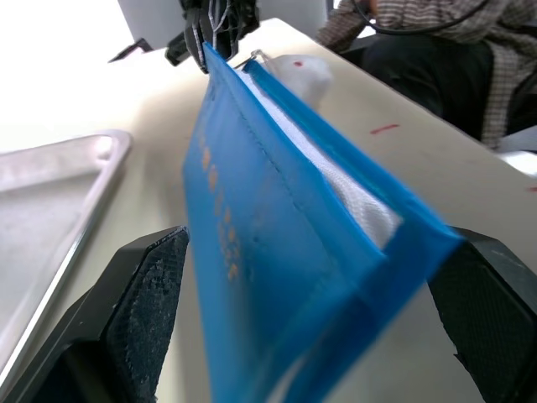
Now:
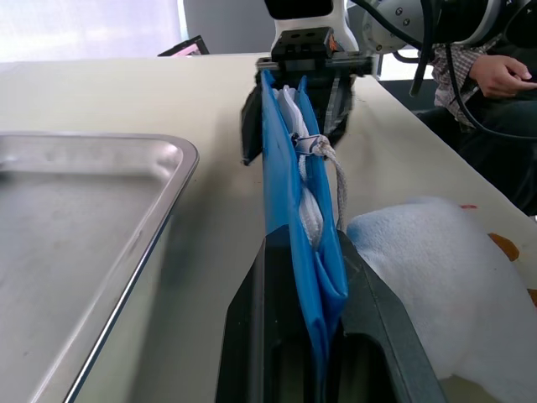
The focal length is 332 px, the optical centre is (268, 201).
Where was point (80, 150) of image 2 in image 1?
[23, 163]
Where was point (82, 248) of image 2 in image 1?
[36, 248]
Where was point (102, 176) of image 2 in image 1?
[51, 183]
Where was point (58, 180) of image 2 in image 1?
[9, 196]
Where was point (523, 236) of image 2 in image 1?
[441, 143]
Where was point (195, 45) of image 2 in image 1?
[139, 49]
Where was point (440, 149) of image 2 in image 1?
[367, 86]
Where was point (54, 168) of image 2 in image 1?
[3, 187]
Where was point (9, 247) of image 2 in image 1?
out of view
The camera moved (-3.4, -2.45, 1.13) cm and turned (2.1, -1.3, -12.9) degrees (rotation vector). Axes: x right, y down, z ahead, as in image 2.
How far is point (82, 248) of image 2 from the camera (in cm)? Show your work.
Match in image 1: (36, 248)
Lens distortion: small
Without the rotation = (36, 248) rotated by (-2.1, 1.3, 12.9) degrees = (40, 208)
Shift in x = 40 − 82 = -42 px
Pixels from centre = 40 − 268 = -228 px
Depth = (focal length × move right − pixels from centre × move ahead) ÷ shift = (332 × (-3.4) − (-228) × 1.13) ÷ (-42) = (-1128.8 − (-257.64)) ÷ (-42) = -871.16 ÷ (-42) = 20.7 cm
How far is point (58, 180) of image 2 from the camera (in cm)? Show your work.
Match in image 1: (9, 196)
Lens distortion: too large to triangulate
Depth ≈ 27.0 cm
